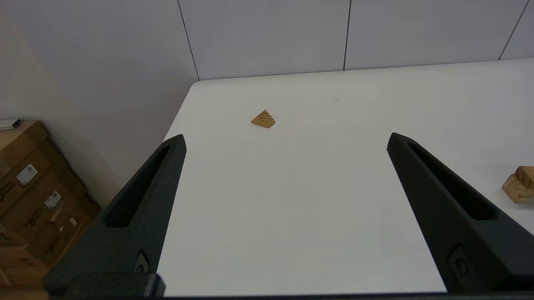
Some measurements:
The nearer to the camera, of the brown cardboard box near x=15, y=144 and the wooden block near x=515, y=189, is the wooden block.
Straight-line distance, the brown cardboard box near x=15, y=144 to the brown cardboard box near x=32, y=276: 54 cm.
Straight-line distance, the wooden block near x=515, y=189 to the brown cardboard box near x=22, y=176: 123 cm.
